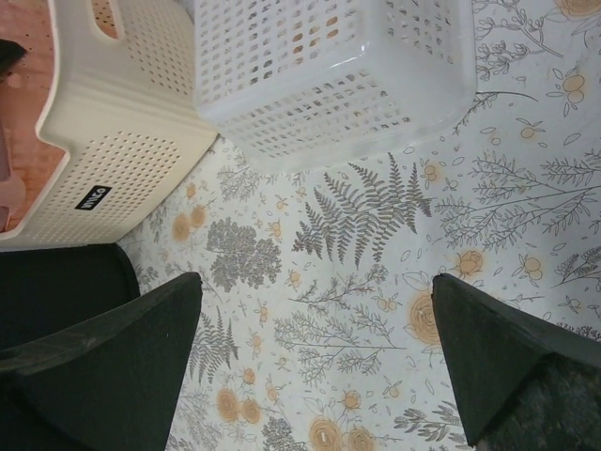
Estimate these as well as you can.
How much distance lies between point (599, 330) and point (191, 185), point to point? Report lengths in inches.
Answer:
It comes to 18.5 inches.
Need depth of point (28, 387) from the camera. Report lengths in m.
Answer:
Estimated at 0.063 meters.
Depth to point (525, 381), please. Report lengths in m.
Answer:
Close to 0.080 meters.
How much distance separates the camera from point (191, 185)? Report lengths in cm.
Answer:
Looks like 55.2 centimeters.
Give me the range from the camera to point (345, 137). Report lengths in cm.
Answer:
Looks like 37.7 centimeters.
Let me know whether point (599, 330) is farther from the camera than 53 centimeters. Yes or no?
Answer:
no
